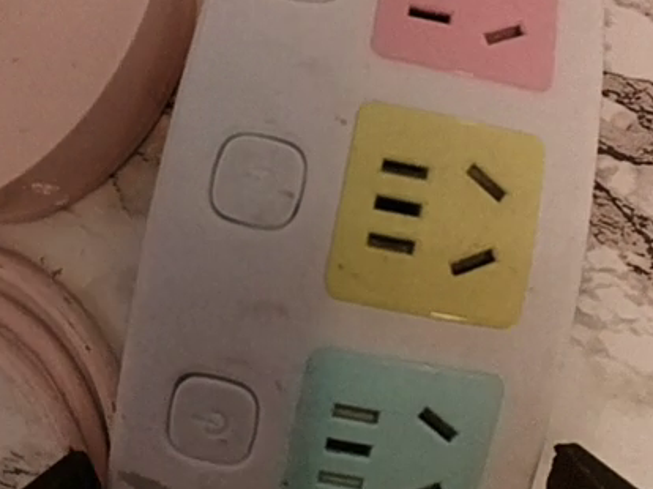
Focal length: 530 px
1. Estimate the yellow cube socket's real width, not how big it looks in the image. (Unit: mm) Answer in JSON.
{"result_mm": 34}
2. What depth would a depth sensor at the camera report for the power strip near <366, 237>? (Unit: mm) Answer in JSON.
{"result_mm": 87}
